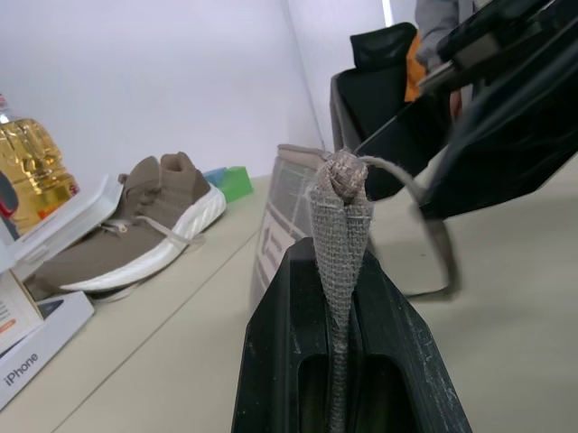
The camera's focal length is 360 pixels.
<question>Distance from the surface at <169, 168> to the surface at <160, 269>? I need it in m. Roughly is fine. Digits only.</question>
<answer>0.16</answer>
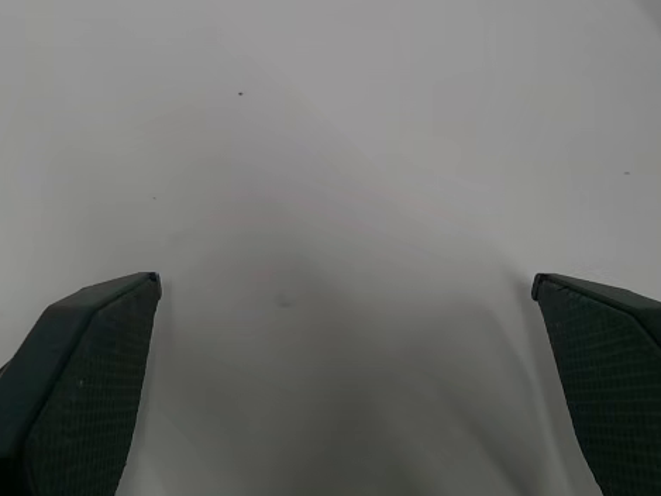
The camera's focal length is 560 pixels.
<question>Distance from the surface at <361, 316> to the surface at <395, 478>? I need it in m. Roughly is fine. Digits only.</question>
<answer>0.03</answer>
